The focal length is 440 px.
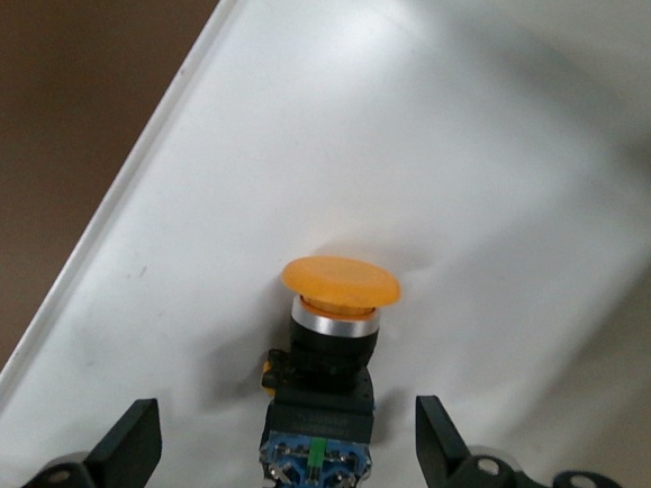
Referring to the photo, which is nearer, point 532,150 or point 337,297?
point 337,297

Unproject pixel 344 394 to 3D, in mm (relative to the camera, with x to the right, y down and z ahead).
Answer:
(6, 48, 138)

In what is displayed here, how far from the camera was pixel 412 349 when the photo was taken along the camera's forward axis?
167mm

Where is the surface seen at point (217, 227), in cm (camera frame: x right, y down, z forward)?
(-3.9, -0.6, 15.5)

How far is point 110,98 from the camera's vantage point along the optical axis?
17.2cm

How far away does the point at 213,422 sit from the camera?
0.170 m

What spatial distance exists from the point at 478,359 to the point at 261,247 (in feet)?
0.306

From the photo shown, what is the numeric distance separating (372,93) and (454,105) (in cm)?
2.9

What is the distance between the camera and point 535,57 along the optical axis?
149 mm

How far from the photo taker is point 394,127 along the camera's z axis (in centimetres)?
15.2

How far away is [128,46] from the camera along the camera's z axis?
0.168 m

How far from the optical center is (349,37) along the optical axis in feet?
0.479

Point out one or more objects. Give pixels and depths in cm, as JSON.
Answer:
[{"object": "button", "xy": [331, 357], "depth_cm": 13.3}]

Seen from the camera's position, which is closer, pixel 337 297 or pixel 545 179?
pixel 337 297

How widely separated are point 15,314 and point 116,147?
0.295 feet

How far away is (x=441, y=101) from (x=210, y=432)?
0.152m

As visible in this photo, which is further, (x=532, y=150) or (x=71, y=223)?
(x=71, y=223)

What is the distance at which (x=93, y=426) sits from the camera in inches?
6.63
